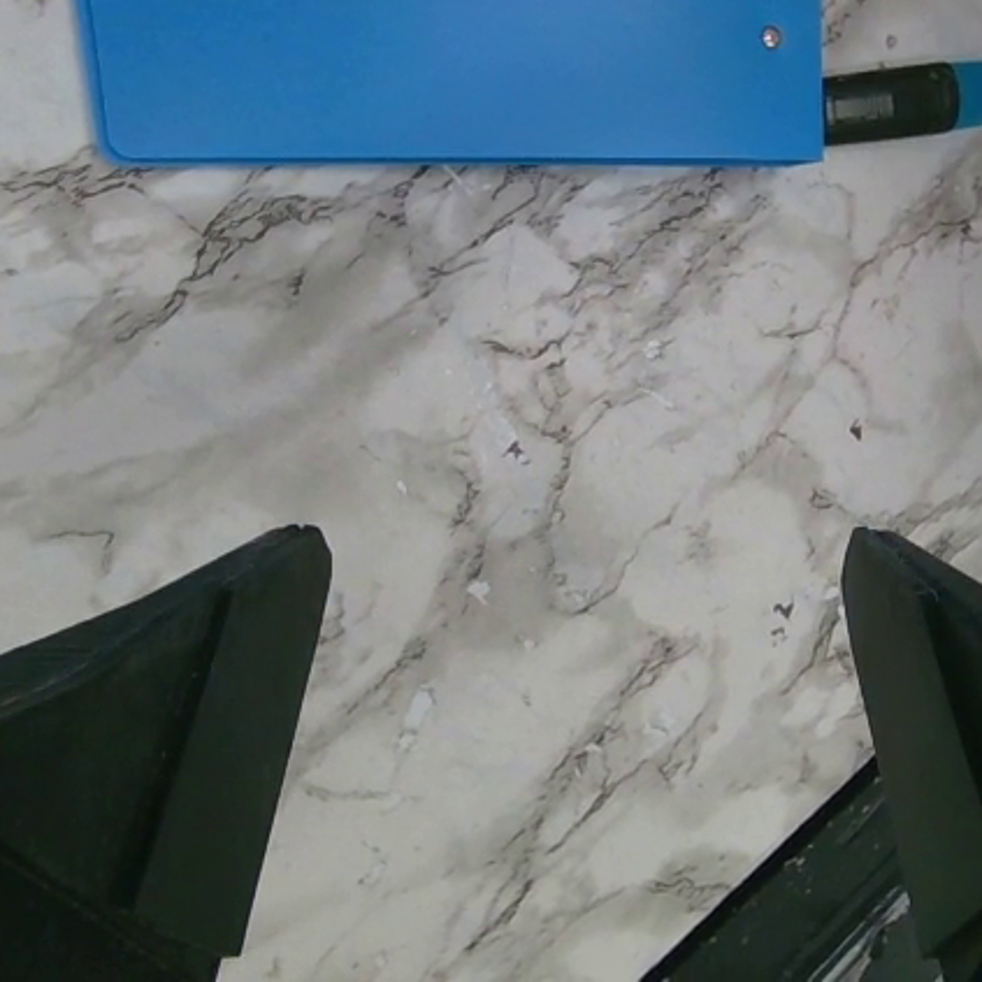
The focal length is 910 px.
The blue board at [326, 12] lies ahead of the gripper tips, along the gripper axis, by 16.5 cm.
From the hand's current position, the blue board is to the left.
